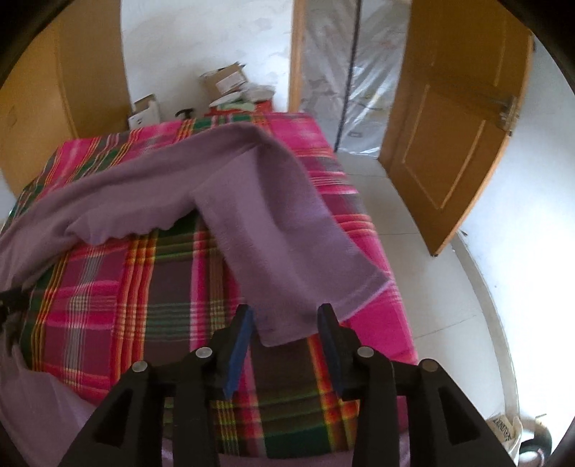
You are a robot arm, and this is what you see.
Q: Where along the depth axis is the surface at (348, 305), counting from the camera, in centimeters? Roughly is fine.
A: 15 centimeters or so.
Q: Where along the depth axis is the surface at (119, 181), counting from the camera, in centimeters? Roughly is fine.
A: 21 centimeters or so.
Q: Where along the depth axis is the surface at (244, 190), counting from the camera, in centimeters? Roughly is fine.
A: 16 centimeters or so.
Q: Where along the depth axis is the surface at (195, 305), counting from the camera, in centimeters? Roughly is fine.
A: 14 centimeters or so.
Q: Where along the depth axis is the surface at (237, 338), counting from the camera, in centimeters? Roughly is fine.
A: 9 centimeters or so.
Q: Where along the depth axis is the surface at (312, 314), counting from the camera, in centimeters? Roughly is fine.
A: 13 centimeters or so.
Q: depth from camera for the surface at (320, 424)
Give it in centimeters. Roughly is fine.
A: About 10 centimeters.
